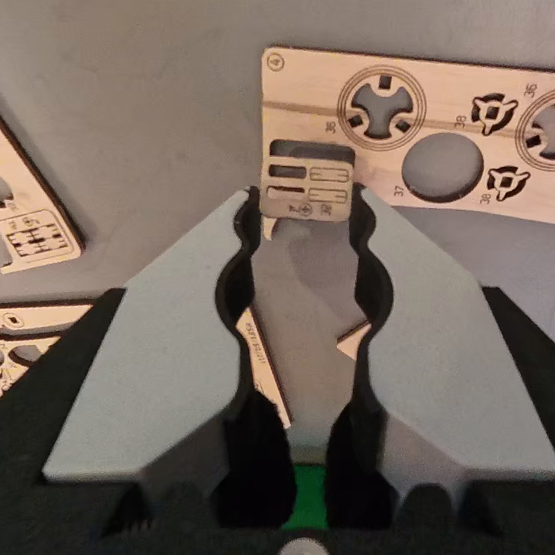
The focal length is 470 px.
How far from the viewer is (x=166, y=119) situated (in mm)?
151

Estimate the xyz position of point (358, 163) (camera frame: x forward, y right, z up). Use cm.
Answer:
(14.5, 2.6, 3.7)

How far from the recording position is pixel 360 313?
19.0 centimetres

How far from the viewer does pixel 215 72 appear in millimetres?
137

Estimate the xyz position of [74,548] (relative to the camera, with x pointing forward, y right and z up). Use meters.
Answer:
(0.060, -0.023, -0.031)

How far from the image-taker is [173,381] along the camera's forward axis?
78 mm

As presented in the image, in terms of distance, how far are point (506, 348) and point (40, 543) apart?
0.238 feet

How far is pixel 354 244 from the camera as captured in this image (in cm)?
13.1

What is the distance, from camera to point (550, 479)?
2.44 inches

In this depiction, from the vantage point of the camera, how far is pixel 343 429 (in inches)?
9.06

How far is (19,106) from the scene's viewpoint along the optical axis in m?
0.158

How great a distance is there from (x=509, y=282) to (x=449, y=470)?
4.75 inches

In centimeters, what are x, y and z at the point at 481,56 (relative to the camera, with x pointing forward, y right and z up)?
(12.0, 5.6, 6.0)

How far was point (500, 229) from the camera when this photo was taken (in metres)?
0.153
